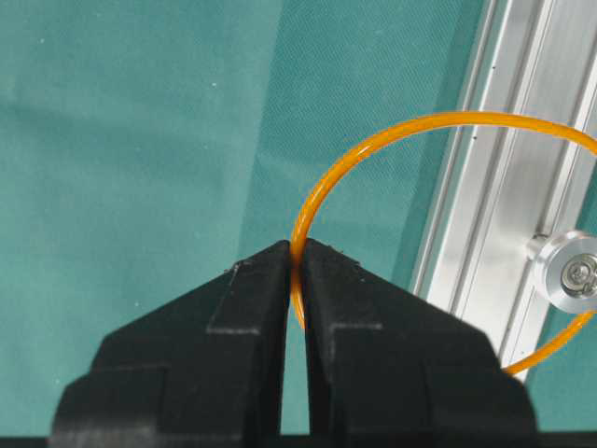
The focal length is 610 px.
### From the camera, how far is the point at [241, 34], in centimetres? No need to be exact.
The camera is 27 centimetres from the point at [241, 34].

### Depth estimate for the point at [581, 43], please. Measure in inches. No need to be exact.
Around 10 inches.

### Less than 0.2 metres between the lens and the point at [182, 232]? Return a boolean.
False

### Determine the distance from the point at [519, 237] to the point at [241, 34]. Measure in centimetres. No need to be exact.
Approximately 16 centimetres.

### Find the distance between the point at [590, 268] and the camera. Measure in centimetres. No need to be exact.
Estimated at 24 centimetres.

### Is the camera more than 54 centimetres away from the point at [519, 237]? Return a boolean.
False

